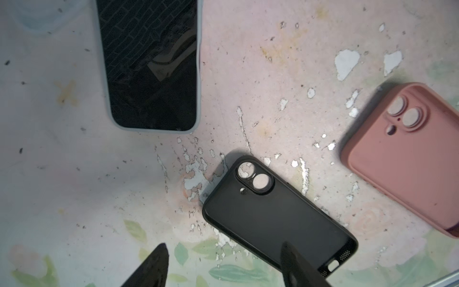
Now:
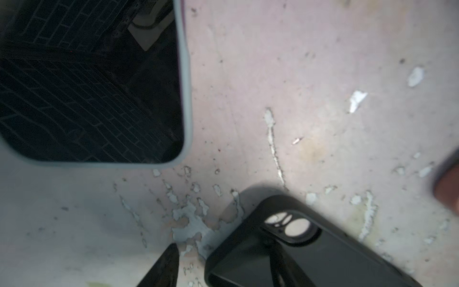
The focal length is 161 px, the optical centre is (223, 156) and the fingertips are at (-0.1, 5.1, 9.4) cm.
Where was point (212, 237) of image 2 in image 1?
[208, 186]
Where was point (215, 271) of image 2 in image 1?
[209, 205]
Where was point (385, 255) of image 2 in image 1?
[323, 208]
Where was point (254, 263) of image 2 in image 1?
[232, 202]
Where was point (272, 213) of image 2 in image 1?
[241, 162]
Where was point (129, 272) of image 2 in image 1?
[153, 213]
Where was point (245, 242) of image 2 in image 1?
[226, 183]
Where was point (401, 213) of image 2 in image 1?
[325, 175]
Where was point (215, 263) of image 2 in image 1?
[209, 198]
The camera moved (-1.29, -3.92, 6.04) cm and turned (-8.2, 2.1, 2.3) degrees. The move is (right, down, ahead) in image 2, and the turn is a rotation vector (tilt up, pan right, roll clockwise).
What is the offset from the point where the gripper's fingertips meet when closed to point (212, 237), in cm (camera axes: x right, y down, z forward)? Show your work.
Match in image 1: (208, 186)
Lens distortion: small
With the camera's turn undone = (208, 186) rotated by (8.2, -2.1, -2.3) degrees = (203, 163)
Disparity in y = 163 - 237 = -74 px
Pixels from centre = 163 - 156 = 7 px
Depth = (focal length * move down - pixels from centre * move ahead) / disparity = (161 * (-3.92) - 7 * 6.04) / (-74) = (-631.12 - 42.28) / (-74) = -673.4 / (-74) = 9.1 cm
Right of the camera ≈ -0.6 cm
Down from the camera ≈ 4.2 cm
From the fingertips = (right, down, depth) - fingertips = (-0.6, 4.2, 9.1) - (-0.1, 5.1, 9.4) = (-0.5, -0.9, -0.3) cm
Between the fingers? yes
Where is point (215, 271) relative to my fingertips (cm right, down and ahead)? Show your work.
Match in image 1: (209, 205)
Lens distortion: small
With the camera's turn undone = (209, 205) rotated by (8.2, -2.1, -2.3) degrees = (205, 181)
Disparity in y = 181 - 271 = -90 px
Pixels from centre = 181 - 156 = 25 px
Depth = (focal length * move down - pixels from centre * move ahead) / disparity = (161 * (-3.92) - 25 * 6.04) / (-90) = (-631.12 - 151) / (-90) = -782.12 / (-90) = 8.7 cm
Right of the camera ≈ -0.4 cm
Down from the camera ≈ 5.8 cm
From the fingertips = (right, down, depth) - fingertips = (-0.4, 5.8, 8.7) - (-0.1, 5.1, 9.4) = (-0.3, 0.7, -0.7) cm
Between the fingers? yes
